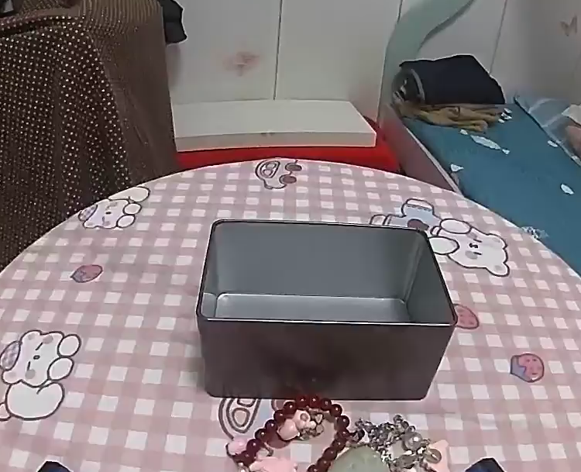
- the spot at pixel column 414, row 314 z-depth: 34 cm
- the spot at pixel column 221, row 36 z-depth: 151 cm
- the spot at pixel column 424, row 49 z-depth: 159 cm
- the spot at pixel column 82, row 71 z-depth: 76 cm
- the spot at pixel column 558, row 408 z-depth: 29 cm
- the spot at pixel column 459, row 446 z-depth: 26 cm
